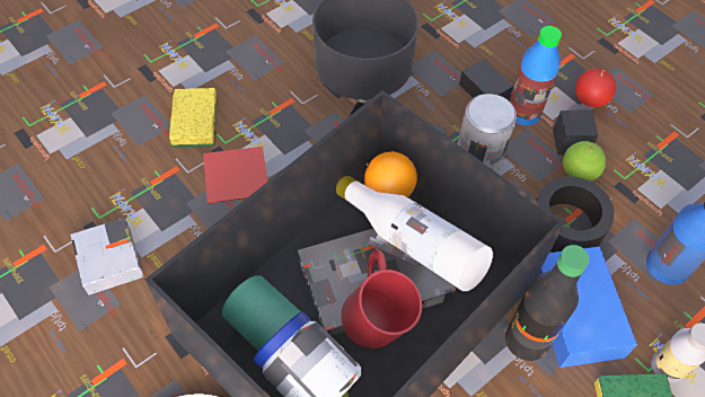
| the can at (487, 129) minus the bottle at (421, 234) depth (millimeters) | 166 |
| point (220, 197) distance from lens (millimeters) | 1077 |
| depth reading for the sponge at (193, 117) (millimeters) | 1133 |
